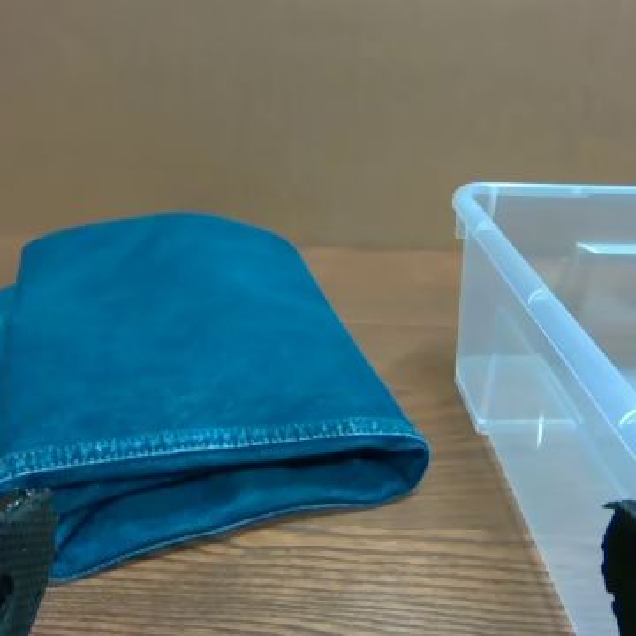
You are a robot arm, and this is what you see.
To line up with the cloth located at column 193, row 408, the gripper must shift left.
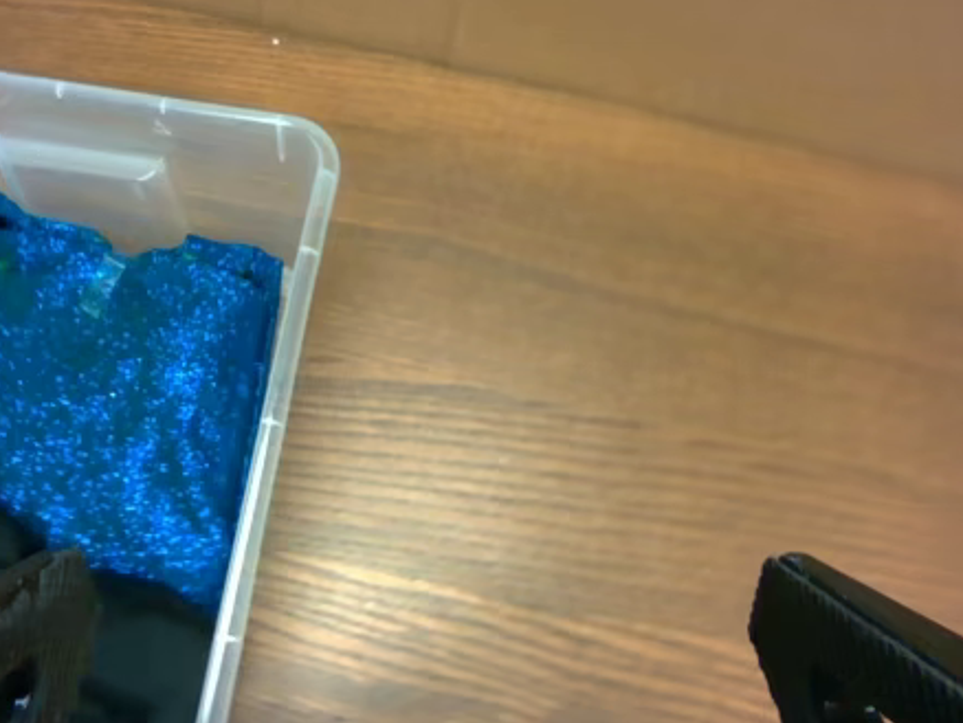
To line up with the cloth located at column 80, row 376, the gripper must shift left.
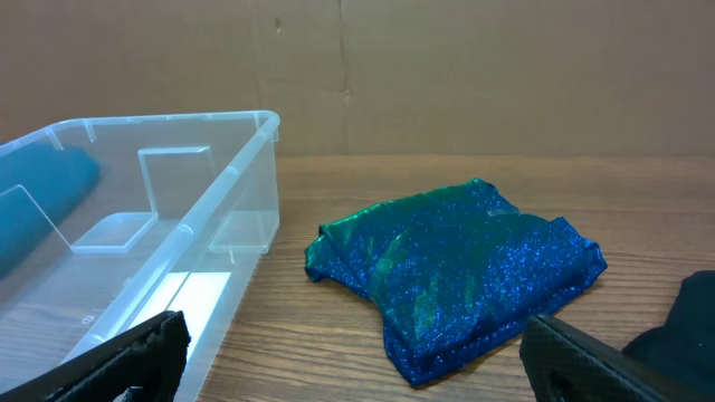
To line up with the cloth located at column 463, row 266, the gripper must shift right.
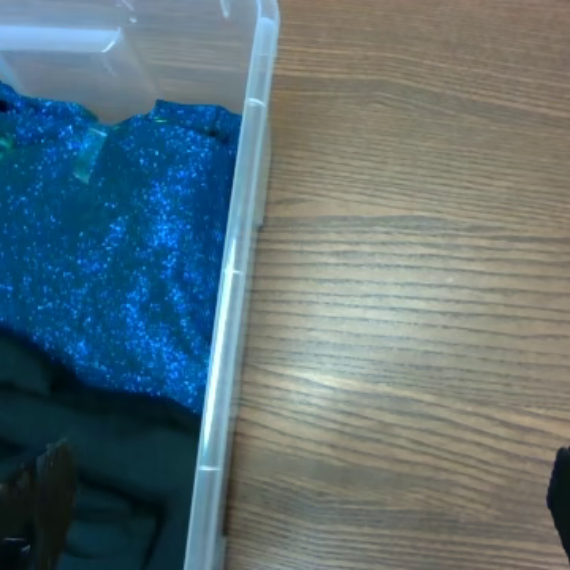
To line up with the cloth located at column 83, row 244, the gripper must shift left.
